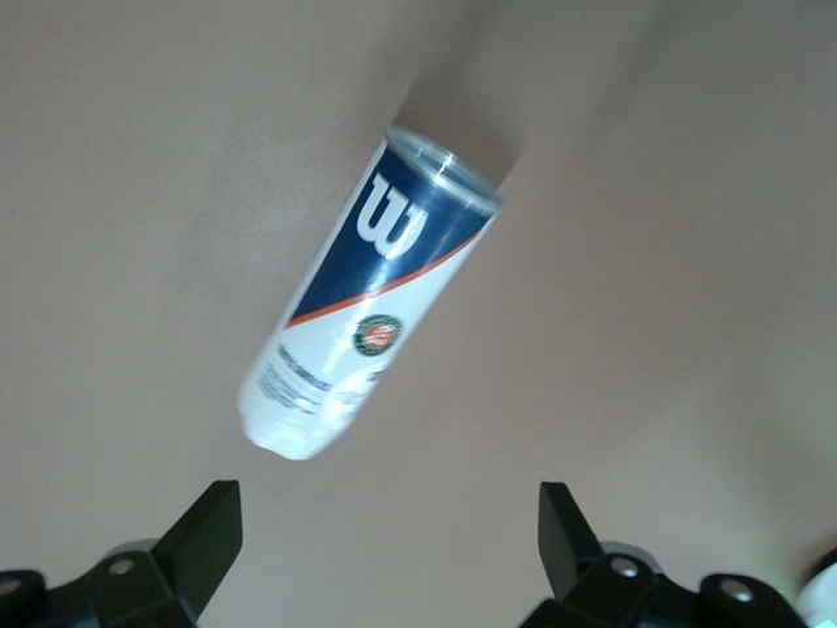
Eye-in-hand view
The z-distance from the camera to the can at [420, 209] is 24.0 cm.
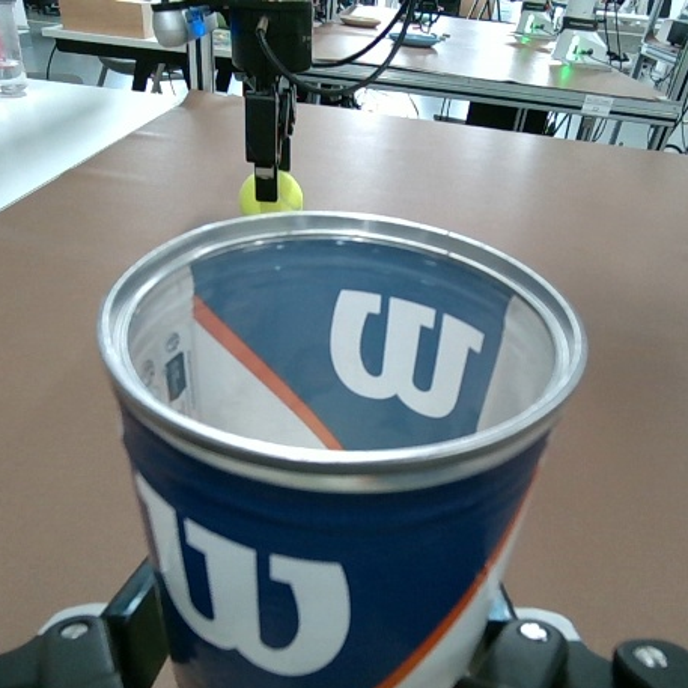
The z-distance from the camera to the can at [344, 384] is 14.7 cm.
